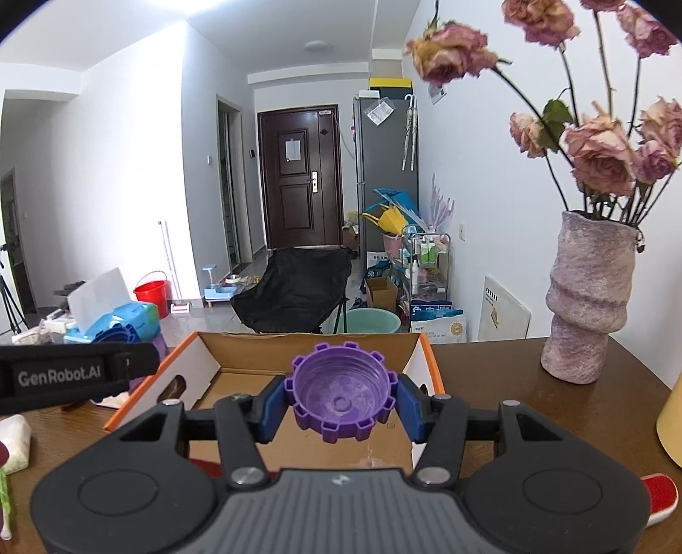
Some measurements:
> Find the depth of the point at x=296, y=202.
Relative to the camera, the point at x=296, y=202 sits at a depth of 4.41m.
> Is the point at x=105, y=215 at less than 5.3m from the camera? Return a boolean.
true
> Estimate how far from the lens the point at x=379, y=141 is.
The camera depth at the point at x=379, y=141 is 2.54m.
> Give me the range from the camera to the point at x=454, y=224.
From where the picture was taken, the point at x=454, y=224 is about 1.76m away.
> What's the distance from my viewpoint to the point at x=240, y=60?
In camera coordinates, the point at x=240, y=60 has a depth of 2.88m.
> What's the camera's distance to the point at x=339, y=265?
In this image, the depth of the point at x=339, y=265 is roughly 1.58m.
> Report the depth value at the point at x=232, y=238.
The point at x=232, y=238 appears at a camera distance of 3.46m.
